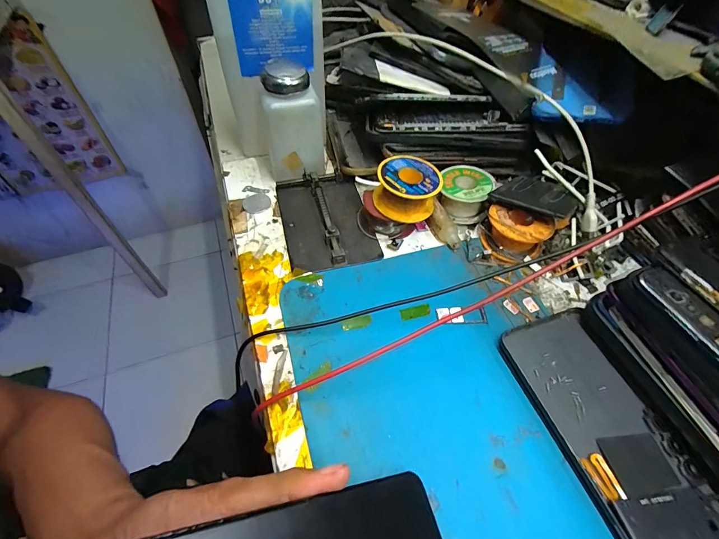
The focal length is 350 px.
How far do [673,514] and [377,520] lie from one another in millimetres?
162

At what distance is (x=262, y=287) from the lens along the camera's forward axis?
285 millimetres

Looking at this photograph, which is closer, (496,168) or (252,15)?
(252,15)

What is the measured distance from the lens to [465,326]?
266mm

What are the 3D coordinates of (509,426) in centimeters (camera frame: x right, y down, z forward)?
(9.6, 10.0, 22.5)

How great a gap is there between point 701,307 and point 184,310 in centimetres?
152.4

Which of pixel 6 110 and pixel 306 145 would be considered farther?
pixel 6 110

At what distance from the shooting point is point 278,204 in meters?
0.347

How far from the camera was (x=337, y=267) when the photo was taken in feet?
0.975

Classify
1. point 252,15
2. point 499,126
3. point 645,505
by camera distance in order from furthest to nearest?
1. point 499,126
2. point 252,15
3. point 645,505

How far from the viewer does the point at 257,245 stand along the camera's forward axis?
1.027 ft

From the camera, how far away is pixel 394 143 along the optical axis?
0.344 metres

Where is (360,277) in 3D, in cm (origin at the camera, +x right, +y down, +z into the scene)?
(0.1, 0.6, 29.2)

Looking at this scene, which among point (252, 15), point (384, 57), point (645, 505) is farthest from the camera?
point (384, 57)

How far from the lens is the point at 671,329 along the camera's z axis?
0.202 meters

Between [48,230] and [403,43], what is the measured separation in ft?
5.589

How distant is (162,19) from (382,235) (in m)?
1.732

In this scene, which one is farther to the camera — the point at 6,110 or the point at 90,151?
the point at 90,151

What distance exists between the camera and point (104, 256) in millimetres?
1479

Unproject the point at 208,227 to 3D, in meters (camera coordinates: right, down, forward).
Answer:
(-0.710, -0.196, 1.657)

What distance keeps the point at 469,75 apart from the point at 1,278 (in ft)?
5.686

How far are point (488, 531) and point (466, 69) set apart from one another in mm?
376

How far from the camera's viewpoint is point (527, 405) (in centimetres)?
23.4
